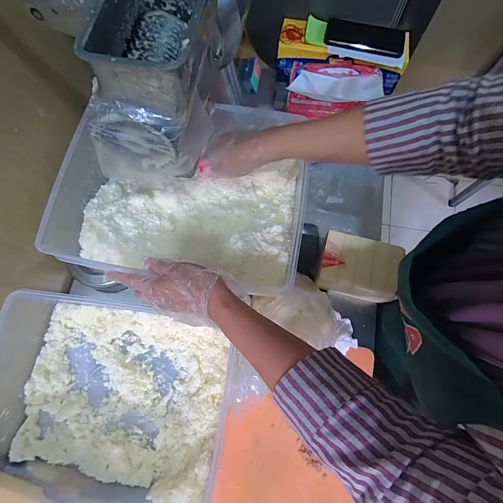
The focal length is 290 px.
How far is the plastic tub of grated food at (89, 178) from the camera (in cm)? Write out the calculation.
Edges: (51, 188), (297, 257)
Actual size ≈ 41.4 cm
Apparent size = sqrt((297 - 51)^2 + (257 - 188)^2) = 255 px
Distance = focal length * actual size / apparent size = 290 * 41.4 / 255 = 47.1 cm
